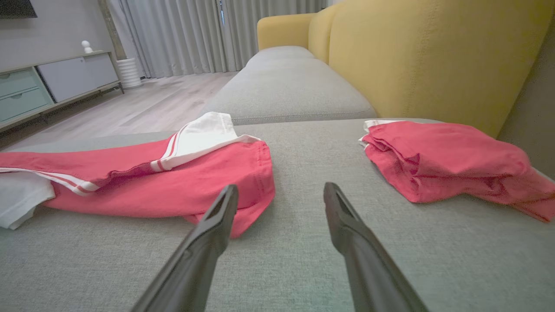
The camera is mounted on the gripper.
The garment near (x=143, y=182) is at a depth of 8.8 inches.
The estimated depth of point (x=165, y=82) from the camera is 119.6 inches.
In this image, the depth of point (x=51, y=226) is roughly 8.6 inches.
The direct distance between point (x=52, y=281) and the garment near (x=143, y=182) works out to 4.4 inches.
